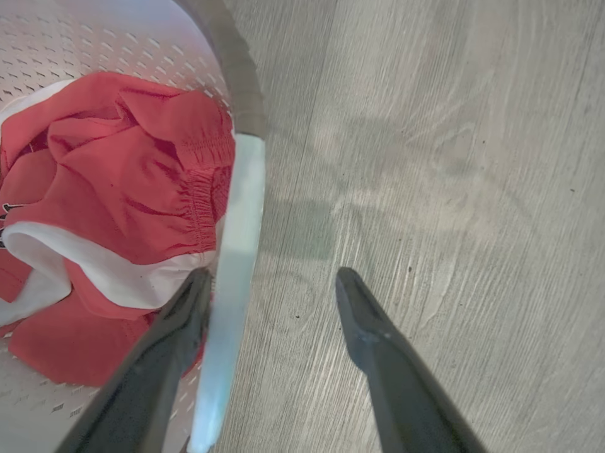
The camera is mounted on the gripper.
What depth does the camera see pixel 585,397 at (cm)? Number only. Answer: 26.3
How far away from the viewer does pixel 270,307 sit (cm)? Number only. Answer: 26.9
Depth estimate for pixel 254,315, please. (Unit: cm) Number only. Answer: 27.0
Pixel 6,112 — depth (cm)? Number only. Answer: 19.5
